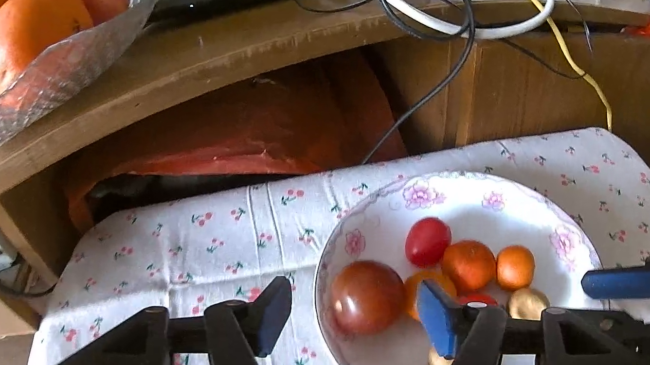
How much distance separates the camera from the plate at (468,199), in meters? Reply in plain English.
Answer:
The distance between the lens and the plate at (468,199) is 0.263 m.
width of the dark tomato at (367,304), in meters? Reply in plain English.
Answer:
The real-world width of the dark tomato at (367,304) is close to 0.041 m.
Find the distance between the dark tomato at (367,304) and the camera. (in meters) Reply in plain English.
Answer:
In this image, the depth of the dark tomato at (367,304) is roughly 0.184 m.
